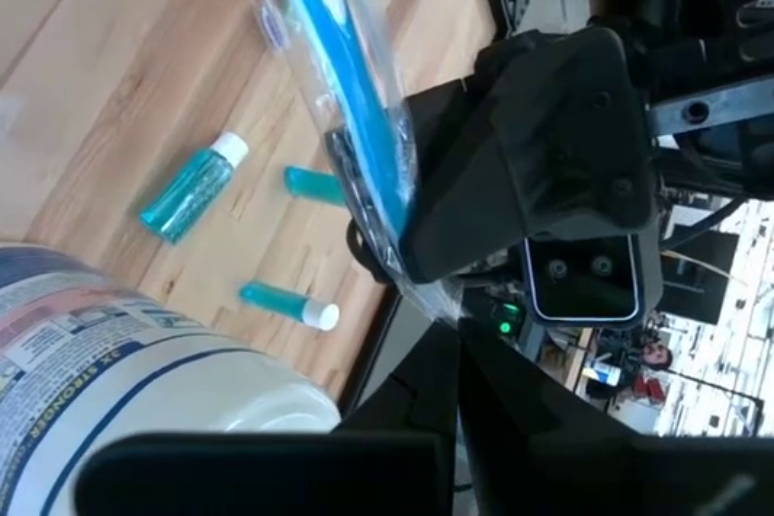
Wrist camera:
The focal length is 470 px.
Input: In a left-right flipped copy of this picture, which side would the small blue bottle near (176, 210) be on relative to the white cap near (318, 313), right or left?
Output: right
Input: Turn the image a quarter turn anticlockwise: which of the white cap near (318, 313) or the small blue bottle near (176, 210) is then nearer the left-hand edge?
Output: the small blue bottle
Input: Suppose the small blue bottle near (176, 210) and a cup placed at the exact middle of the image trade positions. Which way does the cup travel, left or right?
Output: left
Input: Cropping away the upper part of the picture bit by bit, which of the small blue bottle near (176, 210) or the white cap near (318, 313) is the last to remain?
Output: the white cap
